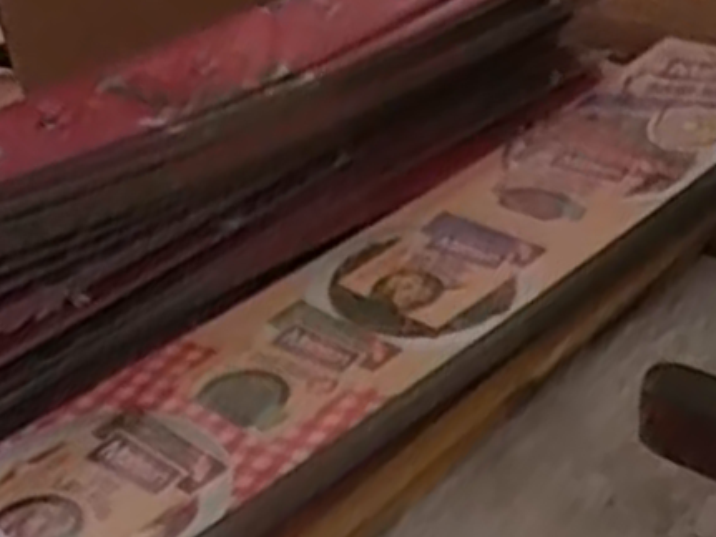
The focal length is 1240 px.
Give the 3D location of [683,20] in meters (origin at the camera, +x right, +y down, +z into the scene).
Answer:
(0.260, -0.197, 0.973)

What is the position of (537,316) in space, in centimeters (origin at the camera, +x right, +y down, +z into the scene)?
(9.2, 2.5, 63.6)

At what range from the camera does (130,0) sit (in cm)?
90.2

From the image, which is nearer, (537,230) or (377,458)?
(377,458)

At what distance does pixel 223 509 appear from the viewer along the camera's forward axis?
21.12 inches

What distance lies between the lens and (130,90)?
2.400ft

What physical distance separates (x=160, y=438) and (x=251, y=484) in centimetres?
5.7

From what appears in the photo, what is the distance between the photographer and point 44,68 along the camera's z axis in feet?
2.965

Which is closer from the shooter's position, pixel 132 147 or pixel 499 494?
pixel 499 494

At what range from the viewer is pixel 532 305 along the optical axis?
25.09 inches

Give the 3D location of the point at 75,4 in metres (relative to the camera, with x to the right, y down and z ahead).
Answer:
(-0.205, -0.192, 0.903)

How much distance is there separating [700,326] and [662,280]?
39mm

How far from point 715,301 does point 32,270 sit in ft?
1.192

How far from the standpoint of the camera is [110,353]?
0.666 meters

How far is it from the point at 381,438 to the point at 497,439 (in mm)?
60

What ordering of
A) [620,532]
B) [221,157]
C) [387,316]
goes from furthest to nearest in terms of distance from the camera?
[221,157] → [387,316] → [620,532]

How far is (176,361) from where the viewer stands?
630 mm

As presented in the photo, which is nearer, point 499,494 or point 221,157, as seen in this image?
point 499,494

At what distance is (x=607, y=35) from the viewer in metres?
0.954

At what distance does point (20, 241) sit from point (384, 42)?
0.885ft

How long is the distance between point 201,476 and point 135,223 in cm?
17.1

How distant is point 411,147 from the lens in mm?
780

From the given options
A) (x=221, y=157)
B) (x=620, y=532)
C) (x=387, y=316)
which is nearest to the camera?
(x=620, y=532)
